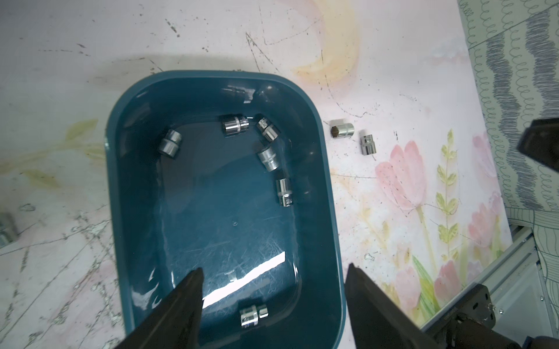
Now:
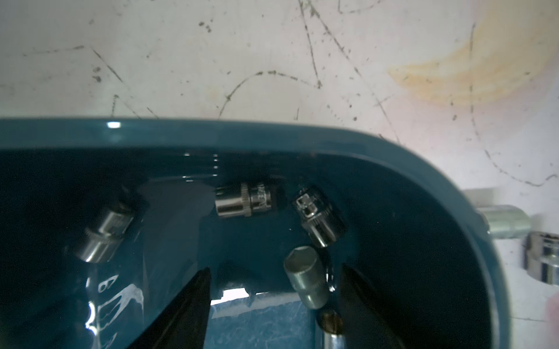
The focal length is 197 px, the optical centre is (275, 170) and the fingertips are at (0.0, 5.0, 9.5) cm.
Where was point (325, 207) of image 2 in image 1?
[270, 123]
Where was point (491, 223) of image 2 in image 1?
[339, 129]
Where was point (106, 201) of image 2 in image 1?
[169, 128]
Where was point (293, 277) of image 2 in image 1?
[261, 155]
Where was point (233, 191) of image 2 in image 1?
[231, 118]
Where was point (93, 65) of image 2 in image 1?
[150, 66]
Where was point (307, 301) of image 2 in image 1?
[270, 166]
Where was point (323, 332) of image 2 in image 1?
[278, 180]
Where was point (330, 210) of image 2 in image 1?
[273, 125]
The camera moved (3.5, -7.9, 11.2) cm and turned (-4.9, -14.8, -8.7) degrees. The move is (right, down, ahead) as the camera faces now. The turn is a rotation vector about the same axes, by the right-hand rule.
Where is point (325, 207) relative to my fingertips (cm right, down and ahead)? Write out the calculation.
Match in image 1: (270, 123)
Lens distortion: small, but non-square pixels can throw off triangulation
Depth ~ 9.7 cm
Right of the camera = (x - centre x) * depth / focal length = (325 - 275) * 9.7 / 197 = 2.5 cm
Down from the camera = (y - centre y) * depth / focal length = (207 - 170) * 9.7 / 197 = 1.8 cm
Offset = (right, down, depth) - fingertips = (2.5, 1.8, 9.7) - (0.0, 5.0, 9.5) = (2.5, -3.2, 0.2) cm
Would closing now pinch that exact spot? no
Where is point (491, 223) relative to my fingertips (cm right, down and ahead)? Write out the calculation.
Match in image 1: (339, 129)
Lens distortion: small, but non-square pixels can throw off triangulation
Depth ~ 10.4 cm
Right of the camera = (x - centre x) * depth / focal length = (491 - 275) * 10.4 / 197 = 11.4 cm
Down from the camera = (y - centre y) * depth / focal length = (223 - 170) * 10.4 / 197 = 2.8 cm
Offset = (right, down, depth) - fingertips = (11.4, 2.8, 10.4) - (0.0, 5.0, 9.5) = (11.4, -2.2, 0.9) cm
Would closing now pinch that exact spot? no
